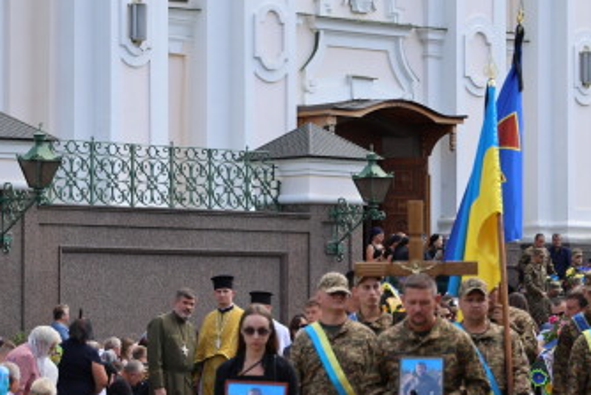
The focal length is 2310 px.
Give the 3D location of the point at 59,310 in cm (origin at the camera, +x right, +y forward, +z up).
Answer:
(-246, 2406, -118)

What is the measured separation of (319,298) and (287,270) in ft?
45.8

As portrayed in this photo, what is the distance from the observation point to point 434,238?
115 feet

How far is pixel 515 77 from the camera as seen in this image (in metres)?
19.3

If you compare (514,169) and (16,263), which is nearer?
(514,169)

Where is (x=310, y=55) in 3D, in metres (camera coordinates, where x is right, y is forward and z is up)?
(0.25, 37.54, 2.30)

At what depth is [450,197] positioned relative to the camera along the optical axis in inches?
1524

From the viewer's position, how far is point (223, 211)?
28.9 m

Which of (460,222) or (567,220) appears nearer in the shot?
(460,222)

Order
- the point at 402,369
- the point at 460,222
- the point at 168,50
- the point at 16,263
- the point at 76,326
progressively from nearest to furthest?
the point at 402,369 < the point at 460,222 < the point at 76,326 < the point at 16,263 < the point at 168,50

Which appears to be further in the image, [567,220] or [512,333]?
[567,220]

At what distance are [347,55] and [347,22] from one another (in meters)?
0.57

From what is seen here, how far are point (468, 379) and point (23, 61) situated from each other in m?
22.2

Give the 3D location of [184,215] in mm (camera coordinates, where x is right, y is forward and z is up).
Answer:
(-1360, 28393, -218)

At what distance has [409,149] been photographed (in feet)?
127

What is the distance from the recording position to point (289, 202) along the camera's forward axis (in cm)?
2997

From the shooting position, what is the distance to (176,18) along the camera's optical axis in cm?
3588

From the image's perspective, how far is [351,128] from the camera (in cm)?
3819

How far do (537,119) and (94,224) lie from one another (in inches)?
586

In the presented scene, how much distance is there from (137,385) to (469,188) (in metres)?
6.61

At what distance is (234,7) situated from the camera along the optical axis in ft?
118

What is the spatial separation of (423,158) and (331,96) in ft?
6.58

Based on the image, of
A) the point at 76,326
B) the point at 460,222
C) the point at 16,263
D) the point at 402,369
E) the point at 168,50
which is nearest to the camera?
the point at 402,369
